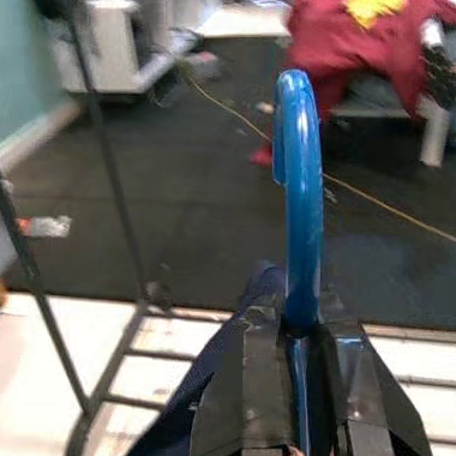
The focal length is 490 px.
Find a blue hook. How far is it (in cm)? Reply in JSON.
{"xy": [297, 124], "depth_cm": 7.7}
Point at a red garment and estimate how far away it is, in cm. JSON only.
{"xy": [388, 55], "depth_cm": 137.1}
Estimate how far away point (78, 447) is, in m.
0.784
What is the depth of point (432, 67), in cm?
128.5
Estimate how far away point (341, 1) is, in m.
1.494
